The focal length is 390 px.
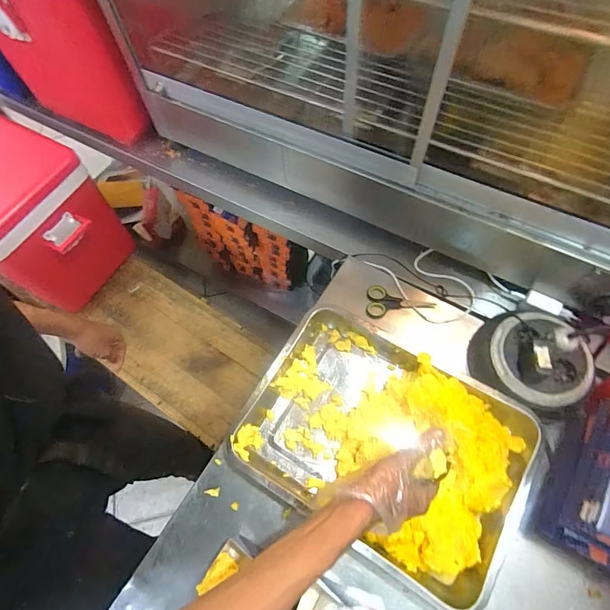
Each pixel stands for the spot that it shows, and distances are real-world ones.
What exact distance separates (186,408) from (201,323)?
9.54 inches

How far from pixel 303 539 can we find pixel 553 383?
439 millimetres

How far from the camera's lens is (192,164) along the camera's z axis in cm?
88.2

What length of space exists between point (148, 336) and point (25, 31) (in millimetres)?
718

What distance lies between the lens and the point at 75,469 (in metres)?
0.43

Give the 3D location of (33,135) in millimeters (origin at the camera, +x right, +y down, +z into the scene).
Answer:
(-675, -421, 954)

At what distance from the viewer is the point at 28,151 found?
37.63 inches

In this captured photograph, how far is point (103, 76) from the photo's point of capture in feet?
2.54

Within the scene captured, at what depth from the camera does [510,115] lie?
0.57m

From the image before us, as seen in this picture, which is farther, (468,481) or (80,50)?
(80,50)

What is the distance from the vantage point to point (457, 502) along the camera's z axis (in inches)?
20.31

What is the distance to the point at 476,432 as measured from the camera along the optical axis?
0.54m

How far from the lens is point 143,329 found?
1.12 metres

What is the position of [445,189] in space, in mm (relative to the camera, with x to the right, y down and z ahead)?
(212, -174, 590)

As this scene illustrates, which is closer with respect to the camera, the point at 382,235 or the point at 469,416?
the point at 469,416

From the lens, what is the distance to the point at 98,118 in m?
0.86

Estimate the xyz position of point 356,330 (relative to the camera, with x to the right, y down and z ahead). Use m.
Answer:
(0.086, 0.042, 0.647)

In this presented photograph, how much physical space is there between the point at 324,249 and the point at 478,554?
0.54 m

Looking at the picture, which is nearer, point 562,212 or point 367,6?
point 562,212

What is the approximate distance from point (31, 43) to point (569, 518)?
1182 mm

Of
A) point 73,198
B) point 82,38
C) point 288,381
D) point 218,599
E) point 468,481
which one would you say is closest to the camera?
point 218,599

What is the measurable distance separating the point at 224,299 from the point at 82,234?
667mm

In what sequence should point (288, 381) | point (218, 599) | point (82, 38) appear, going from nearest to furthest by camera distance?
1. point (218, 599)
2. point (288, 381)
3. point (82, 38)
